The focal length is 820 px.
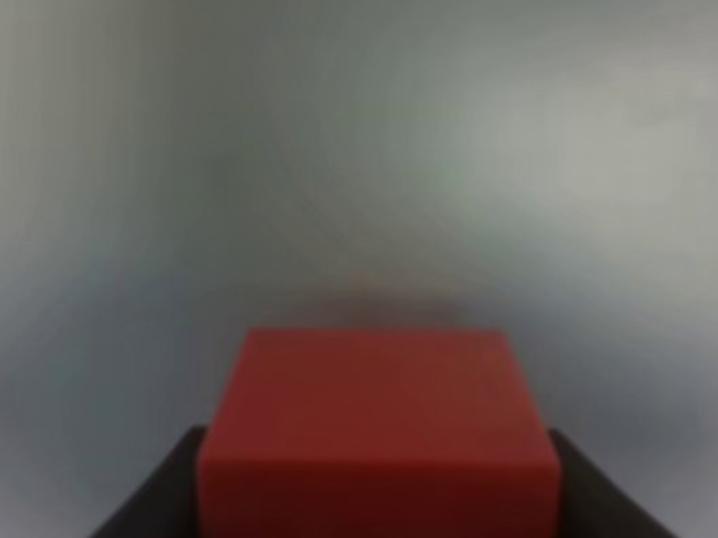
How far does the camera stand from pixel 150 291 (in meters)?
0.151

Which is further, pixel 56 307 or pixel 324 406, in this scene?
pixel 56 307

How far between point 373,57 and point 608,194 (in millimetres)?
46

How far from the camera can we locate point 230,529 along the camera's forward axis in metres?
0.098

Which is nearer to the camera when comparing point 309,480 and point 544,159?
point 309,480

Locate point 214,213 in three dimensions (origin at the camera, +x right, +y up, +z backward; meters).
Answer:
(-0.026, 0.010, -0.146)

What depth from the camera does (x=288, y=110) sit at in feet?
0.459

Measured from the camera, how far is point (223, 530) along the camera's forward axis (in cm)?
9.8

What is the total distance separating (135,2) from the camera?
0.137 m

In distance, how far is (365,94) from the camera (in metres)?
0.138

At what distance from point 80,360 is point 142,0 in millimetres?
67

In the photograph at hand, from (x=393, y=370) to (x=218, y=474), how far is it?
31mm

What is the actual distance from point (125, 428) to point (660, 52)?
0.383ft

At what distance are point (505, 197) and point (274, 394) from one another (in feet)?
0.185

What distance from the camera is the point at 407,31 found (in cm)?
13.5

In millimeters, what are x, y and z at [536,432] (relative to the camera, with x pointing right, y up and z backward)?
(22, -20, -103)

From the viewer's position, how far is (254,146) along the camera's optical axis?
142 mm

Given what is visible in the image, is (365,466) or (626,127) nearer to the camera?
(365,466)

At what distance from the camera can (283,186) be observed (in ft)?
0.472

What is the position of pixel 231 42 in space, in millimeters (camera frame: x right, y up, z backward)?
(-21, 38, -137)

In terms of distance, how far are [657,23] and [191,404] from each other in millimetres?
105
